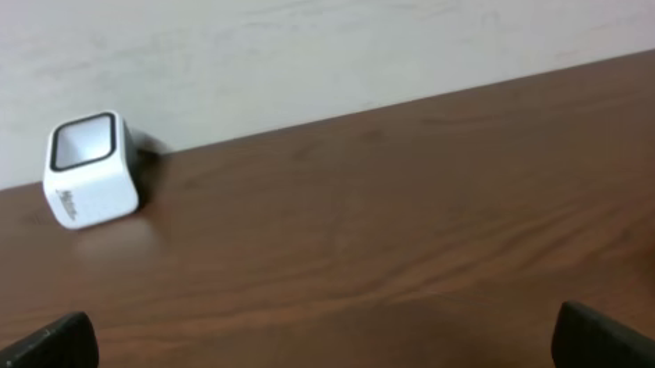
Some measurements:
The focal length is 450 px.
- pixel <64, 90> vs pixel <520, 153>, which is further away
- pixel <64, 90>
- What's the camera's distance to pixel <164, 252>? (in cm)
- 42 cm
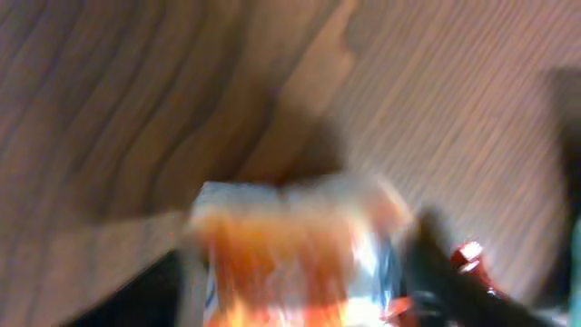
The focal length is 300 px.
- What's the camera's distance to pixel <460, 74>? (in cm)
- 13 cm
